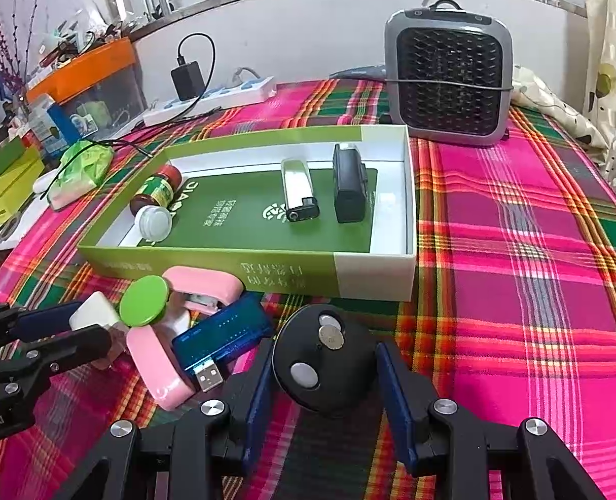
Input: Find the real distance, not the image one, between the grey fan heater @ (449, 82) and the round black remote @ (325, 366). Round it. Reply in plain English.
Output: It comes to 25 centimeters.
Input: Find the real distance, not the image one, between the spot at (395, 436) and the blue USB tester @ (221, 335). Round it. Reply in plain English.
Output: It comes to 10 centimeters.
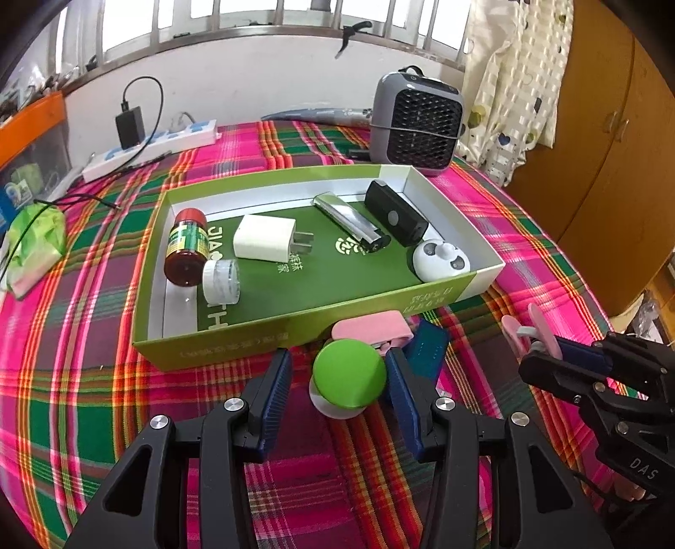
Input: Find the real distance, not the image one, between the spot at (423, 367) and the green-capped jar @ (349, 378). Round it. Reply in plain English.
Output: It comes to 5 centimeters.
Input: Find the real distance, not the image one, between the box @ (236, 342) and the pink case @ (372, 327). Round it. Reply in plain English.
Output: It comes to 7 centimeters.
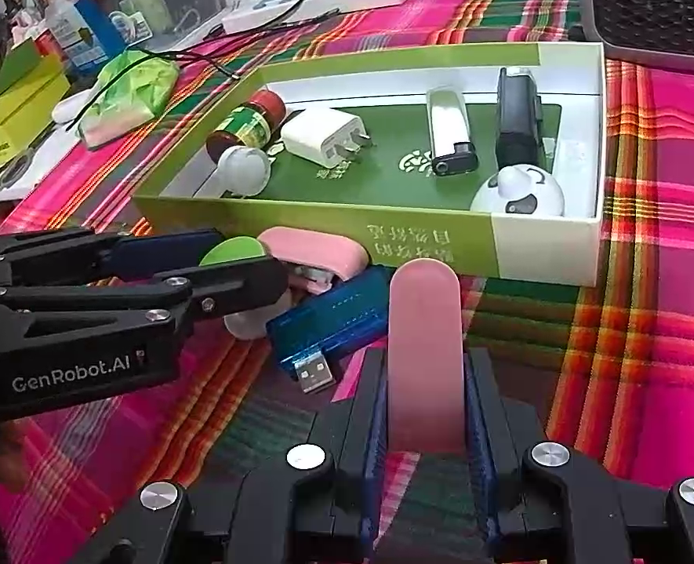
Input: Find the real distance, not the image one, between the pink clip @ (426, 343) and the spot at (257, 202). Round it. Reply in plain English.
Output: It comes to 12 centimeters.
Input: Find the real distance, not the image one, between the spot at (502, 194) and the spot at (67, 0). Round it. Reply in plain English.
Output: It comes to 75 centimeters.
